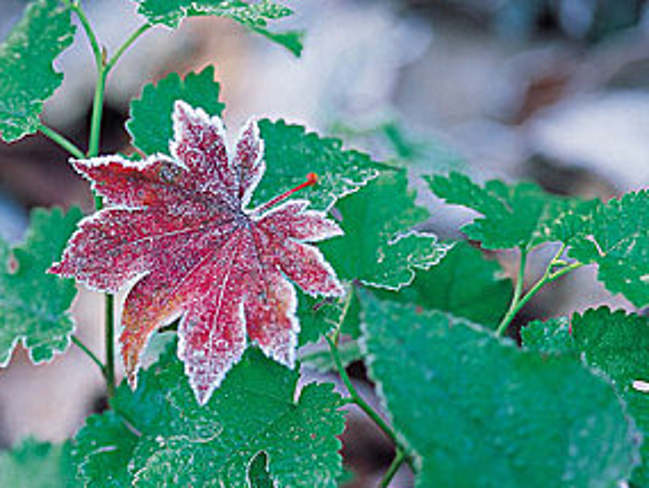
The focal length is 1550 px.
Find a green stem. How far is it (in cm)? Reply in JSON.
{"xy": [356, 395], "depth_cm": 38.0}
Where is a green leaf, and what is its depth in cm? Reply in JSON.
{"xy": [497, 413], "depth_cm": 31.3}
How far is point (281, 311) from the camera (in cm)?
34.8
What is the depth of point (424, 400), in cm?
31.1
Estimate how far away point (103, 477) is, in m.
0.390
